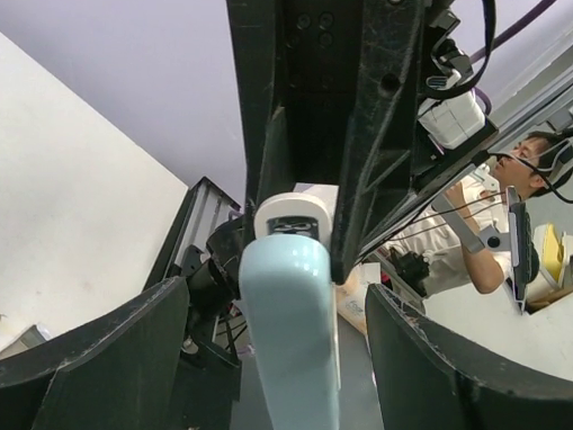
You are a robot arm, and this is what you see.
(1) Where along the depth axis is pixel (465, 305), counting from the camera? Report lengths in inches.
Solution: 105.7
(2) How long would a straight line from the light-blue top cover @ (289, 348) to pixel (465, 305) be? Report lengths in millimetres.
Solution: 2813
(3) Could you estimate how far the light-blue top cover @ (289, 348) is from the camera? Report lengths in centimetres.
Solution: 14.7
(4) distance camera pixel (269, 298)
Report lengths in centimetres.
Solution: 13.6
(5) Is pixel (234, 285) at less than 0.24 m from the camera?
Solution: nope
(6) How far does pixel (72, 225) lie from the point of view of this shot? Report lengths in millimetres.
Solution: 517
